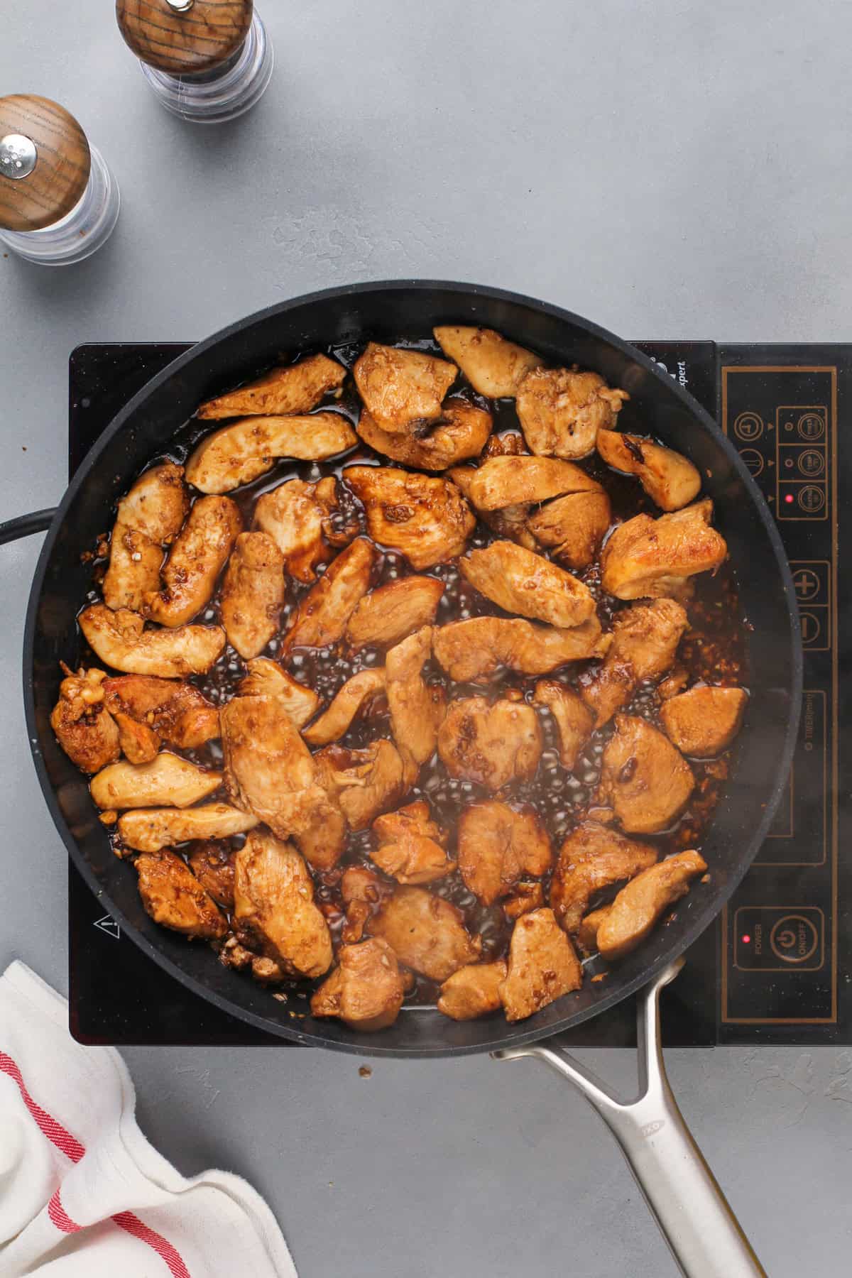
I'm curious how wide the chicken piece seen at (279, 777) is. Answer in centimetres. Return JSON.
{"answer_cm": 3.4}
Longest visible extent of the browned chicken piece seen at (512, 647) (centimetres)? Return JSON.
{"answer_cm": 7.0}
how far is it the browned chicken piece seen at (512, 647) to the chicken piece seen at (279, 777)
Answer in centimetres. Return JSON.
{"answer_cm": 10.3}
